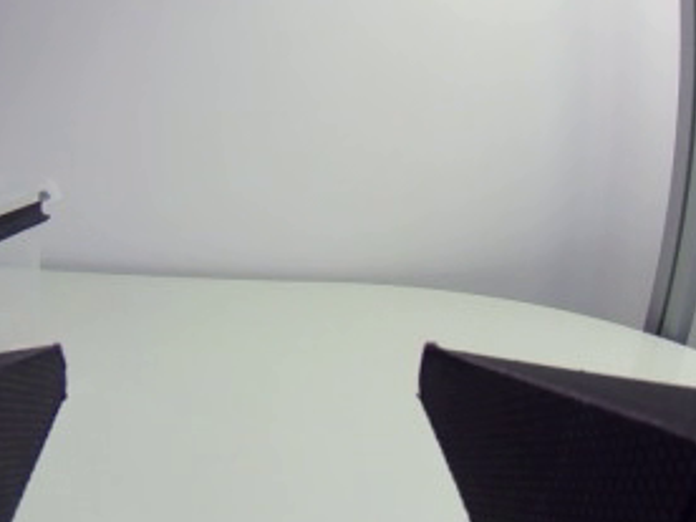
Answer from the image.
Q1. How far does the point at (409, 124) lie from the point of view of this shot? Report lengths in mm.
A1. Approx. 789 mm

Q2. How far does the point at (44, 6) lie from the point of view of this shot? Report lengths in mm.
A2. Approx. 654 mm

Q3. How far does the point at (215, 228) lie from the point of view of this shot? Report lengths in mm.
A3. Approx. 787 mm

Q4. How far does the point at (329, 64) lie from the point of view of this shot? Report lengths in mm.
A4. Approx. 747 mm

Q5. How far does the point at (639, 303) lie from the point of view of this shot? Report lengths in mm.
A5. Approx. 934 mm

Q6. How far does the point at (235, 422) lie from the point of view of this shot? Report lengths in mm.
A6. Approx. 444 mm

